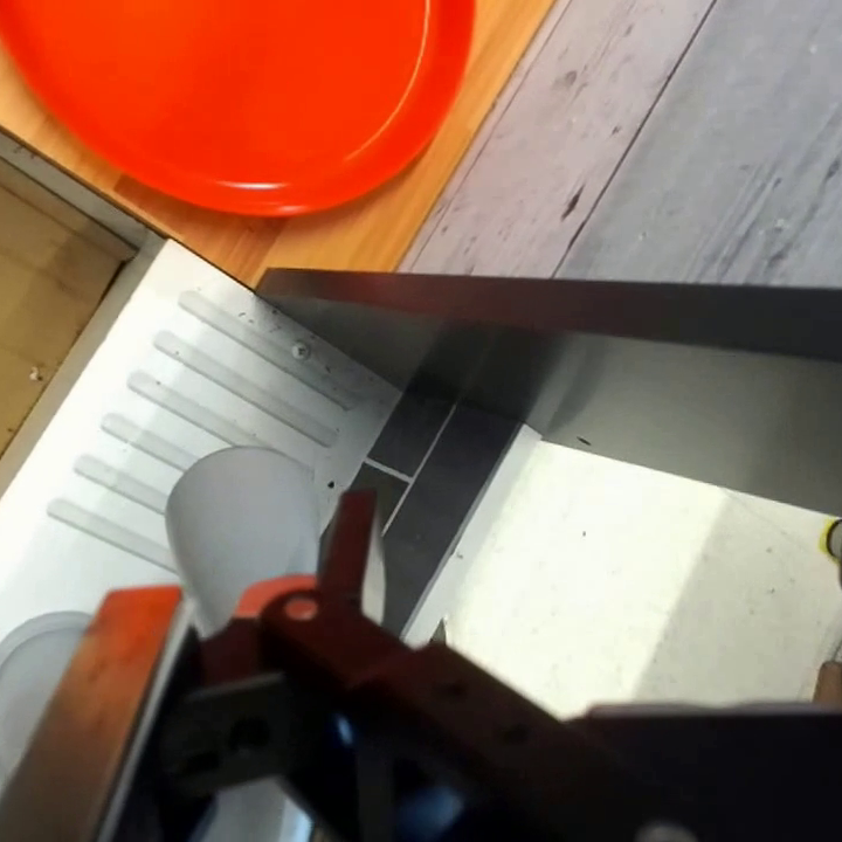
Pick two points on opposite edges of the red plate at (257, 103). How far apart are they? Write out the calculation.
True span ≈ 14.5 cm
Edge pixels: (48, 107), (448, 107)
Span in the image = 448 - 48 = 400 px
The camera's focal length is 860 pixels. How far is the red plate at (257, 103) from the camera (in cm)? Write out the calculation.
Depth = focal length · true span / span in the image = 860 · 14.5 / 400 = 31.2 cm
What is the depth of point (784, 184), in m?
0.202
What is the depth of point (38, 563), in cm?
32.0
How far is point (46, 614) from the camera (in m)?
0.324
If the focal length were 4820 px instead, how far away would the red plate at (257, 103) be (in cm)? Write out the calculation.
Depth = focal length · true span / span in the image = 4820 · 14.5 / 400 = 174.7 cm
